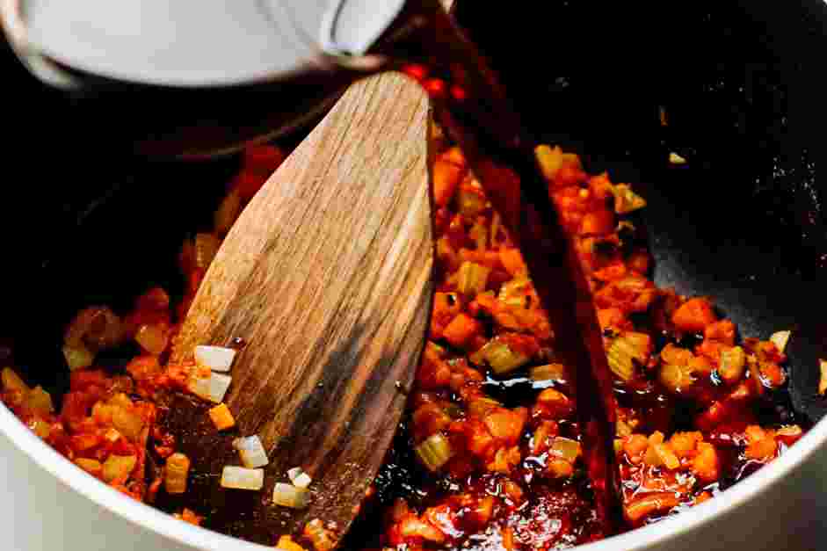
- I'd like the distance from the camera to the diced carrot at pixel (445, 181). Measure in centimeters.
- Its depth is about 37.0 cm.
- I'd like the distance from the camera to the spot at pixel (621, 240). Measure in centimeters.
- Its depth is about 36.7 cm.
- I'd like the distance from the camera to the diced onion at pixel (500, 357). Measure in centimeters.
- Its depth is about 34.5 cm.
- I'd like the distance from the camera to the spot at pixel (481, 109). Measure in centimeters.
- Its depth is about 26.8 cm.
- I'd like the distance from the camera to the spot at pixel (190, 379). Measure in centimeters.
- Its depth is about 32.6 cm.
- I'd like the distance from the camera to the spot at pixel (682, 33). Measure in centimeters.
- Its depth is about 34.3 cm.
